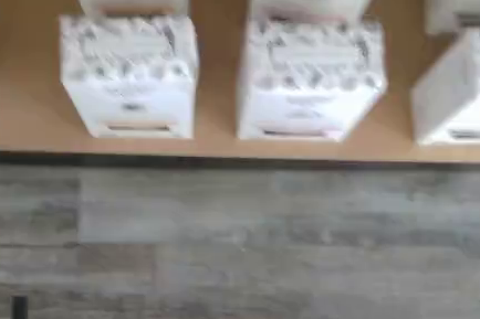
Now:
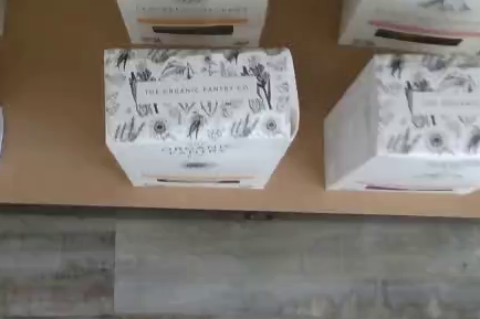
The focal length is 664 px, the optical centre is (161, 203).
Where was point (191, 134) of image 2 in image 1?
[122, 76]
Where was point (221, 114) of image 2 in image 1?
[142, 61]
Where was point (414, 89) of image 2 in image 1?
[274, 45]
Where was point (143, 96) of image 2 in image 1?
[88, 50]
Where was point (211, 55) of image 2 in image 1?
[135, 20]
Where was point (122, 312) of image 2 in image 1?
[85, 241]
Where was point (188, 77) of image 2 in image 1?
[119, 36]
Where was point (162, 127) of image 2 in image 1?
[101, 71]
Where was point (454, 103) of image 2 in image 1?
[300, 54]
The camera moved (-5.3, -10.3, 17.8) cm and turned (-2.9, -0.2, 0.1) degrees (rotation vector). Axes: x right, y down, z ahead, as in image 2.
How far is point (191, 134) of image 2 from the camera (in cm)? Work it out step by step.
Same point in image 1: (122, 76)
Lens distortion: small
Corrected for the turn = (122, 76) rotated by (2.9, 0.2, -0.1) degrees = (124, 41)
Shift in y = 41 - 134 = -93 px
Pixels from centre = 41 - 203 = -162 px
Depth = (focal length * move down - pixels from centre * move ahead) / shift = (664 * (-10.3) - (-162) * 17.8) / (-93) = (-6839.2 - (-2883.6)) / (-93) = -3955.6 / (-93) = 42.5 cm
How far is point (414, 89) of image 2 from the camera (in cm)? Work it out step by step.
Same point in image 1: (274, 45)
Lens distortion: small
Corrected for the turn = (274, 45) rotated by (2.9, 0.2, -0.1) degrees = (278, 9)
Shift in x = 278 - 414 = -136 px
Pixels from centre = 278 - 161 = 117 px
Depth = (focal length * move right - pixels from centre * move ahead) / shift = (664 * (-5.3) - 117 * 17.8) / (-136) = (-3519.2 - 2082.6) / (-136) = -5601.8 / (-136) = 41.2 cm
